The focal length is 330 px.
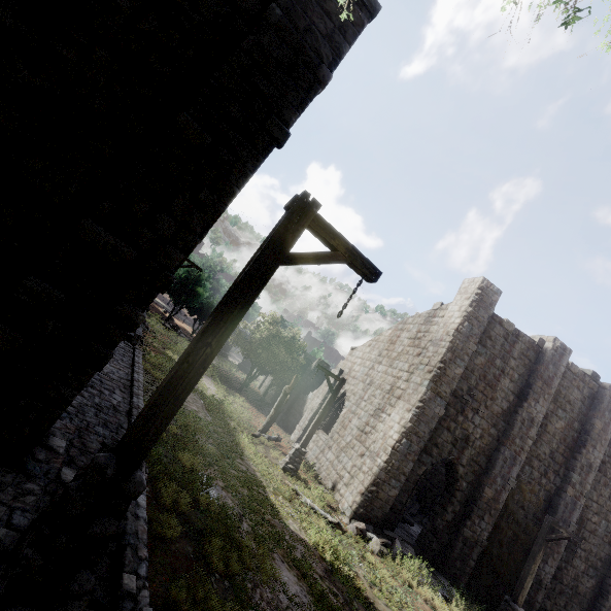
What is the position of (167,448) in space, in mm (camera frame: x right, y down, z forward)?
(-3948, 4100, 9511)

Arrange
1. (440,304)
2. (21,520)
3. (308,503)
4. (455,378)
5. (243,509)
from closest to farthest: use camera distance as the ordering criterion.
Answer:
(21,520), (243,509), (308,503), (455,378), (440,304)

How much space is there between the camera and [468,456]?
15.5 metres

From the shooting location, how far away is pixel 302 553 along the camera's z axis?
27.5 feet

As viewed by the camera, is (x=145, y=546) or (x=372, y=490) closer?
(x=145, y=546)

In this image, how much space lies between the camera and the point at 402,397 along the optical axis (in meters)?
15.7

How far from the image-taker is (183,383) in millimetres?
3559

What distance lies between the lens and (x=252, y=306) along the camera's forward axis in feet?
244

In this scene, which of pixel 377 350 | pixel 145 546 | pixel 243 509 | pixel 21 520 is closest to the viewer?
pixel 21 520

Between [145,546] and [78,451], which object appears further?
[78,451]

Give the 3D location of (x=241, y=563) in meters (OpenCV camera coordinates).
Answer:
(-1.27, 5.11, 6.66)

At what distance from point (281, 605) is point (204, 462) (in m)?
4.60

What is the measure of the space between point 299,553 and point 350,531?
4.60 metres

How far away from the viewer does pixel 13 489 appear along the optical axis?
13.0 ft

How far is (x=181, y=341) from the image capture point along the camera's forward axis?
36.9 meters

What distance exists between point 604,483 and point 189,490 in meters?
21.1

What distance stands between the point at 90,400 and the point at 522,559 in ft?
65.5

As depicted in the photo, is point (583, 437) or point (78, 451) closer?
point (78, 451)

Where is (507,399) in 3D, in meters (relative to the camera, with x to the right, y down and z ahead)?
(9.78, 4.55, 16.14)

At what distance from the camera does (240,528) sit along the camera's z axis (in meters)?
7.70

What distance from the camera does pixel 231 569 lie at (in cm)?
615

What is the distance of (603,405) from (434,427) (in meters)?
9.80

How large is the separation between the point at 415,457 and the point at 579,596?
473 inches
